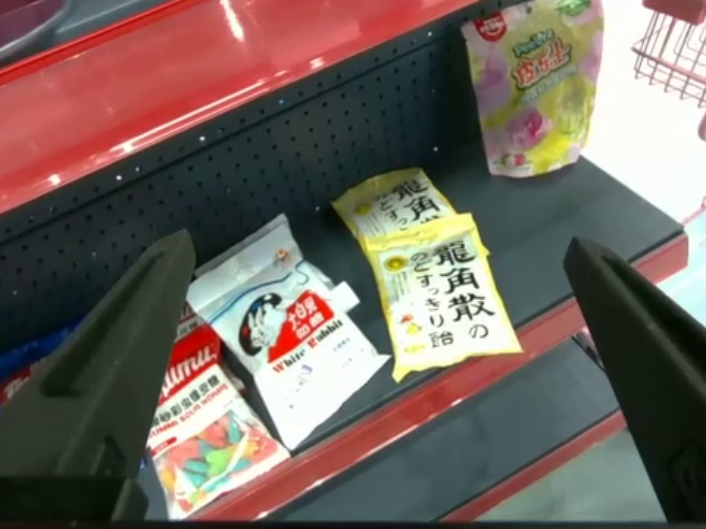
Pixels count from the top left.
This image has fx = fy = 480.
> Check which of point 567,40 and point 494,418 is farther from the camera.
Point 494,418
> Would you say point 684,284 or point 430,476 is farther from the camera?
Point 684,284
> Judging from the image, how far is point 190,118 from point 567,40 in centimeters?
About 54.0 cm
